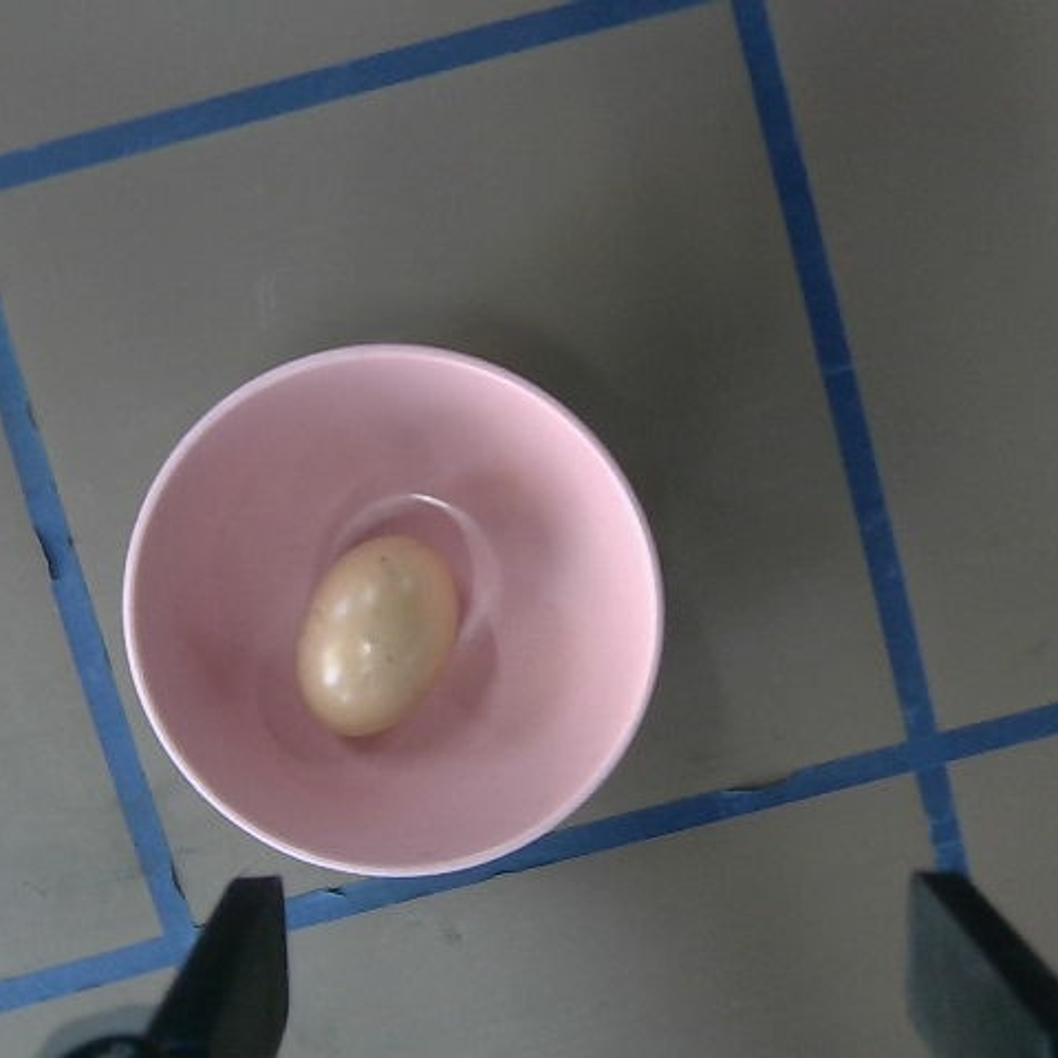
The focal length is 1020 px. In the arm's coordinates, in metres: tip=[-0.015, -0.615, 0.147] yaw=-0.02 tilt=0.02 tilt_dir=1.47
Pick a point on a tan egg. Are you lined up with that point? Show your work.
Tan egg: pixel (378, 638)
Spot straight below the gripper: (554, 699)
Gap right in the image ≈ -0.047 m
Gap up in the image ≈ 0.019 m
Image right, in the arm's axes = (cos(yaw), sin(yaw)) = (cos(-0.02), sin(-0.02)) = (1.000, -0.020)
Image up, in the arm's axes = (-sin(yaw), cos(yaw)) = (0.020, 1.000)
Move = gap right × image right + gap up × image up = -0.047 × (1.000, -0.020) + 0.019 × (0.020, 1.000) = (-0.047, 0.020) m
Target = tip + move = (-0.015, -0.615) + (-0.047, 0.020) = (-0.062, -0.595) m
Length of the move = √((-0.047)² + 0.020²) = 0.051 m
Lined up (within 0.02 m)? 0.051 ≥ 0.02, so no
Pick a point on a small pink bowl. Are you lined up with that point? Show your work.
Small pink bowl: pixel (549, 728)
Spot straight below the gripper: (554, 699)
Gap right in the image ≈ -0.001 m
Gap up in the image ≈ -0.008 m
Image right, in the arm's axes = (cos(yaw), sin(yaw)) = (cos(-0.02), sin(-0.02)) = (1.000, -0.020)
Image up, in the arm's axes = (-sin(yaw), cos(yaw)) = (0.020, 1.000)
Move = gap right × image right + gap up × image up = -0.001 × (1.000, -0.020) + (-0.008) × (0.020, 1.000) = (-0.001, -0.008) m
Target = tip + move = (-0.015, -0.615) + (-0.001, -0.008) = (-0.016, -0.623) m
Length of the move = √((-0.001)² + (-0.008)²) = 0.008 m
Lined up (within 0.02 m)? 0.008 < 0.02, so yes
